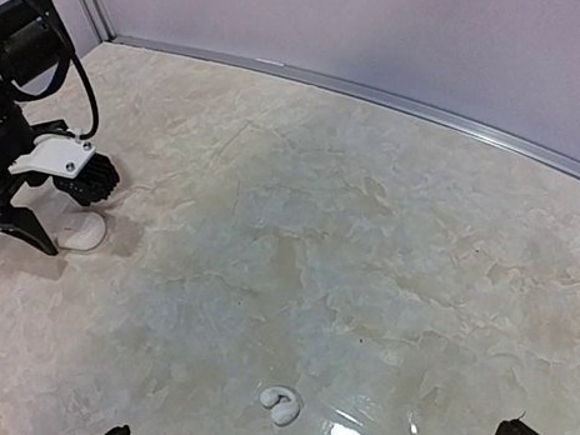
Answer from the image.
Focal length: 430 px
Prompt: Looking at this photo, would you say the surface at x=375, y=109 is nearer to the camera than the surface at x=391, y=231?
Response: No.

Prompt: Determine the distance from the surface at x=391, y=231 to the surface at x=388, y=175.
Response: Around 6.4 centimeters.

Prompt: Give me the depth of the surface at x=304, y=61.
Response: The depth is 52.4 centimeters.

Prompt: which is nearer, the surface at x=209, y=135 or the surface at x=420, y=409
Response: The surface at x=420, y=409 is closer.

